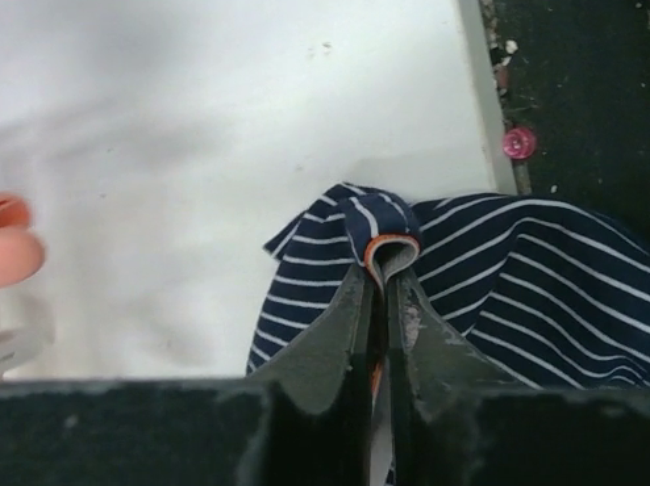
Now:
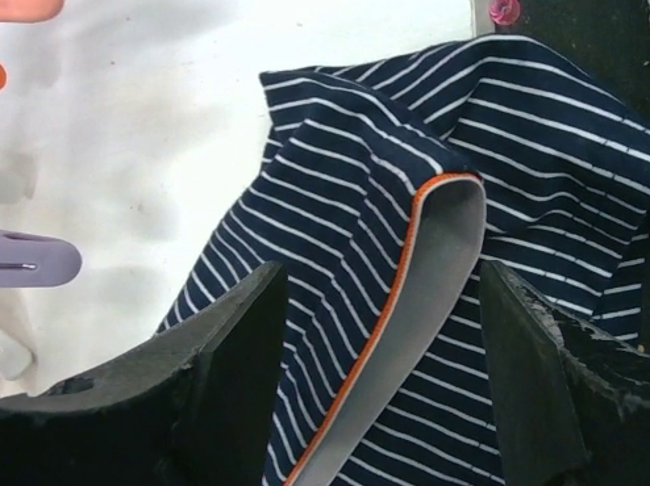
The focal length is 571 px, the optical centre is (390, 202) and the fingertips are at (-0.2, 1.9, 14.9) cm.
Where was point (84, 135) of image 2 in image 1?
[92, 271]
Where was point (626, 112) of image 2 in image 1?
out of view
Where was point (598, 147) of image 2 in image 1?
out of view
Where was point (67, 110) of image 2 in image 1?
[65, 245]
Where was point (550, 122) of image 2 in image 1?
[608, 309]
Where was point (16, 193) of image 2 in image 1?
[37, 344]
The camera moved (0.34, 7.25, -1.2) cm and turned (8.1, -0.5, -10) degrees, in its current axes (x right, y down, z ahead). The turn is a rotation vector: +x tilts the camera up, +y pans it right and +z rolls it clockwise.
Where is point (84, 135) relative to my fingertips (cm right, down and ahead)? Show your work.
In image 1: (92, 271)
Lens distortion: small
Without the rotation = (92, 271) rotated by (-8.1, 0.5, 10) degrees = (78, 300)
Parallax in y = 300 − 135 = 165 px
Pixels from centre = 300 − 202 = 98 px
Depth = (focal length × move down − pixels from centre × move ahead) / parallax = (571 × 7.25 − 98 × (-1.2)) / 165 = (4139.75 − (-117.6)) / 165 = 4257.35 / 165 = 25.8 cm
Right of the camera = (x − centre x) × depth / focal length = (84 − 390) × 25.8 / 571 = -13.8 cm
Down from the camera = (y − centre y) × depth / focal length = (135 − 202) × 25.8 / 571 = -3.0 cm
Offset = (right, down, depth) − fingertips = (-13.8, -3.0, 25.8) − (-0.2, 1.9, 14.9) = (-13.6, -4.9, 10.9) cm
Would closing now pinch that exact spot? no
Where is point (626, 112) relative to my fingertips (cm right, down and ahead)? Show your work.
In image 1: out of view, so can't triangulate
Estimated depth ≈ 13.4 cm
Right of the camera = (x − centre x) × depth / focal length = (626 − 390) × 13.4 / 571 = 5.5 cm
Down from the camera = (y − centre y) × depth / focal length = (112 − 202) × 13.4 / 571 = -2.1 cm
Offset = (right, down, depth) − fingertips = (5.5, -2.1, 13.4) − (-0.2, 1.9, 14.9) = (5.7, -4.0, -1.5) cm
Would closing now pinch that exact spot? no
